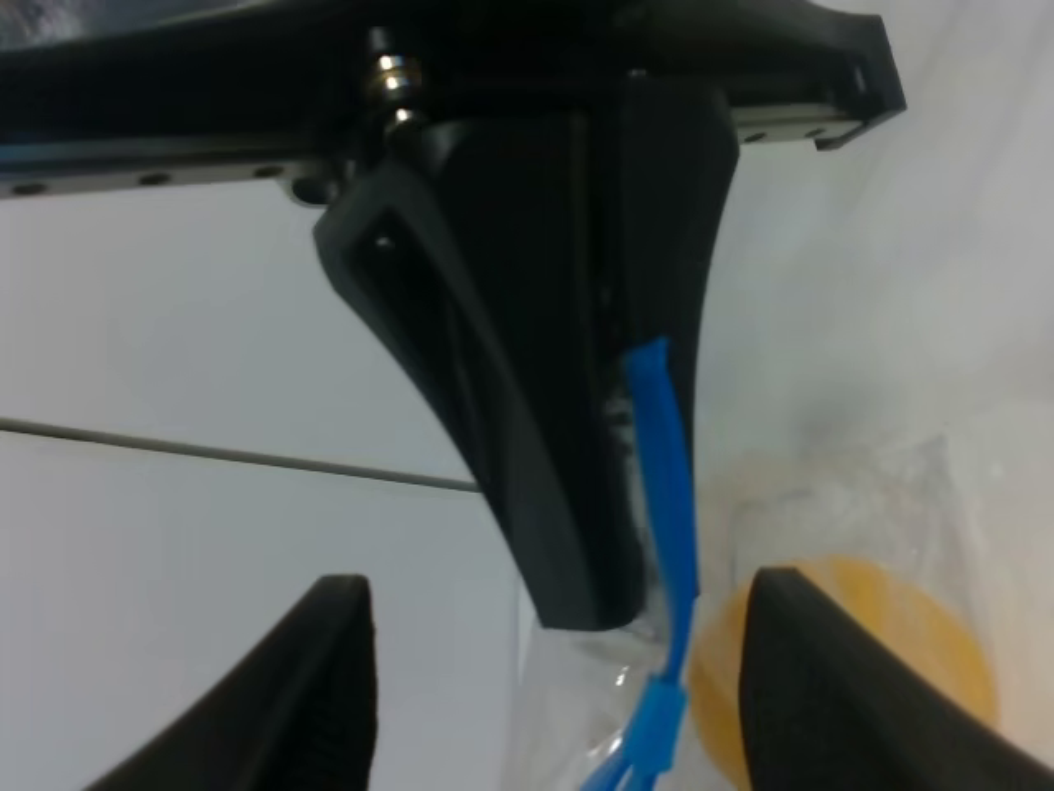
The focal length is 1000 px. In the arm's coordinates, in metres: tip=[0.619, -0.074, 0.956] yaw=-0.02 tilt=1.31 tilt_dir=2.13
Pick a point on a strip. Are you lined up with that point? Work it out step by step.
Strip: at (662, 478)
Going straight down, the gripper lands at: (578, 647)
Offset right in the picture ≈ 0.019 m
Offset up in the picture ≈ 0.015 m
Picture right, in the arm's axes = (cos(yaw), sin(yaw)) = (cos(-0.02), sin(-0.02)) = (1.000, -0.020)
Picture up, in the arm's axes = (-sin(yaw), cos(yaw)) = (0.020, 1.000)
Move = offset right · picture right + offset up · picture up = 0.019 · (1.000, -0.020) + 0.015 · (0.020, 1.000) = (0.019, 0.015) m
Target = tip + move = (0.619, -0.074) + (0.019, 0.015) = (0.638, -0.059) m
Length of the move = √(0.019² + 0.015²) = 0.024 m
Lined up (within 0.02 m)? 0.024 ≥ 0.02, so no
